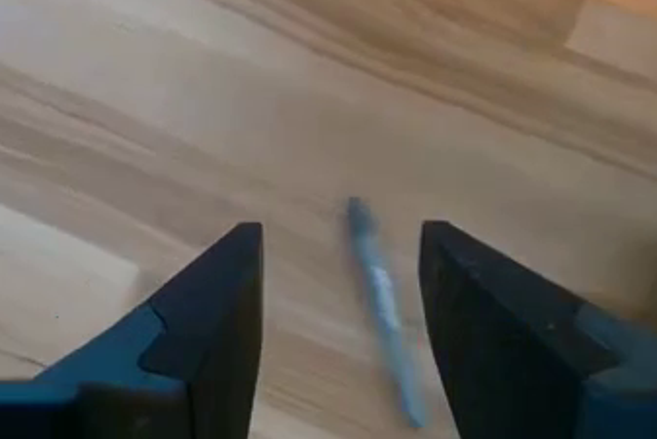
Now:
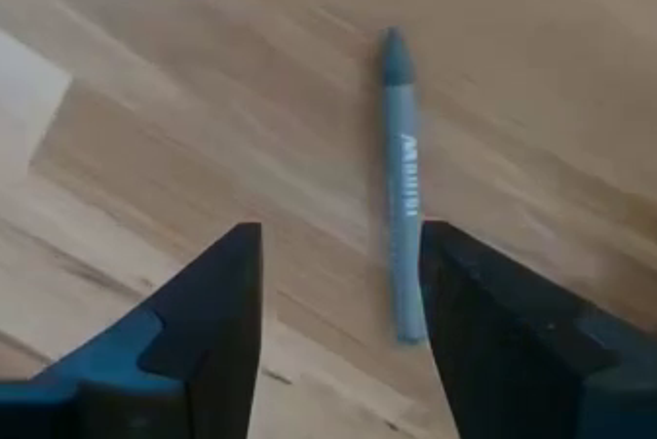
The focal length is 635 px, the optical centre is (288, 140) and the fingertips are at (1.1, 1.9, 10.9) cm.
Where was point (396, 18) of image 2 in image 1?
[355, 190]
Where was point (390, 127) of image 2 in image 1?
[365, 264]
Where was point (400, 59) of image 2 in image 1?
[363, 218]
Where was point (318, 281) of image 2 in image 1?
[334, 387]
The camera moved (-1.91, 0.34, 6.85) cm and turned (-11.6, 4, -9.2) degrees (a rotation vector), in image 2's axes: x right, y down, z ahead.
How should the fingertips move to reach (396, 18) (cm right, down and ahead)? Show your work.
In image 1: (355, 190)
Lens distortion: small
Without the rotation = (355, 190) rotated by (11.6, -4, 9.2) degrees = (312, 68)
Disparity in x = 312 − 396 = -84 px
Pixels from centre = 312 − 288 = 24 px
Depth = (focal length × move right − pixels from centre × move ahead) ÷ disparity = (635 × (-1.91) − 24 × 6.85) ÷ (-84) = (-1212.85 − 164.4) ÷ (-84) = -1377.25 ÷ (-84) = 16.4 cm
Right of the camera = (x − centre x) × depth ÷ focal length = (396 − 288) × 16.4 ÷ 635 = 2.8 cm
Down from the camera = (y − centre y) × depth ÷ focal length = (18 − 140) × 16.4 ÷ 635 = -3.2 cm
Offset = (right, down, depth) − fingertips = (2.8, -3.2, 16.4) − (1.1, 1.9, 10.9) = (1.7, -5.1, 5.5) cm
Between the fingers? no
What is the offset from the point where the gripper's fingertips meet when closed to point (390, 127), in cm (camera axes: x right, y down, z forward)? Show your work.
In image 1: (365, 264)
Lens distortion: small
Without the rotation = (365, 264) rotated by (11.6, -4, 9.2) degrees = (309, 141)
Disparity in x = 309 − 390 = -81 px
Pixels from centre = 309 − 288 = 21 px
Depth = (focal length × move right − pixels from centre × move ahead) ÷ disparity = (635 × (-1.91) − 21 × 6.85) ÷ (-81) = (-1212.85 − 143.85) ÷ (-81) = -1356.7 ÷ (-81) = 16.7 cm
Right of the camera = (x − centre x) × depth ÷ focal length = (390 − 288) × 16.7 ÷ 635 = 2.7 cm
Down from the camera = (y − centre y) × depth ÷ focal length = (127 − 140) × 16.7 ÷ 635 = -0.3 cm
Offset = (right, down, depth) − fingertips = (2.7, -0.3, 16.7) − (1.1, 1.9, 10.9) = (1.6, -2.2, 5.8) cm
Between the fingers? no
